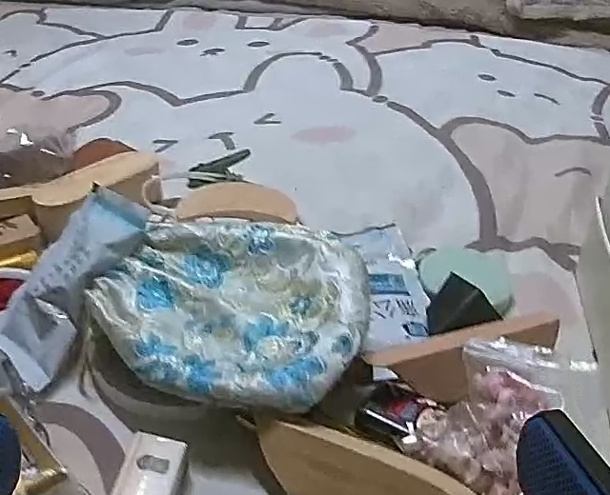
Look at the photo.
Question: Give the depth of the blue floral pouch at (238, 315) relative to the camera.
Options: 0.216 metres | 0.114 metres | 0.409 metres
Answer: 0.216 metres

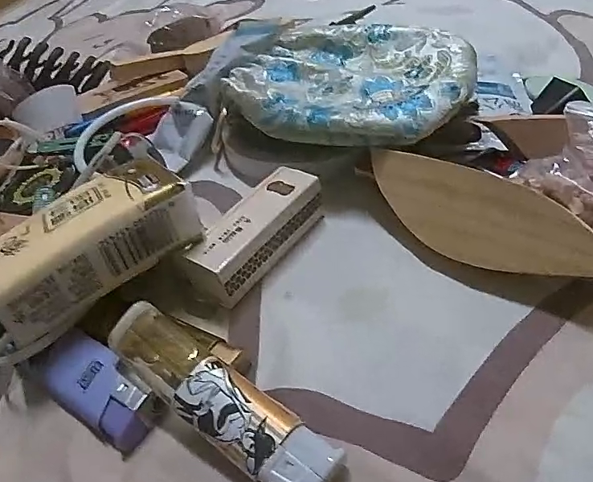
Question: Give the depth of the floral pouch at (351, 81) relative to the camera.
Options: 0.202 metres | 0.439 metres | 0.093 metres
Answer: 0.202 metres

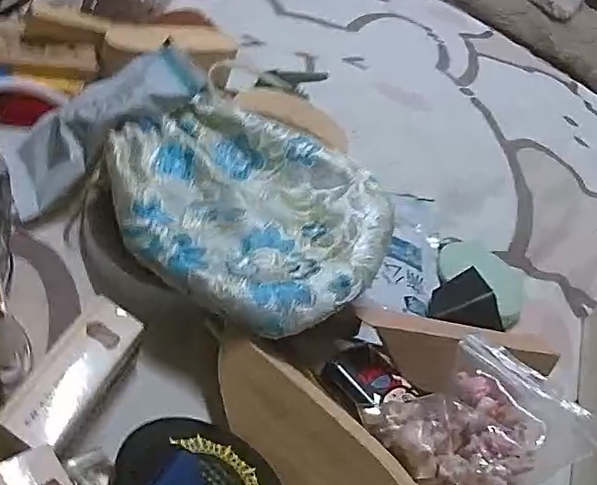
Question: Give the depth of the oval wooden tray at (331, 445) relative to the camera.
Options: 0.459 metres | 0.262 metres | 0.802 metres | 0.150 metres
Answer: 0.150 metres

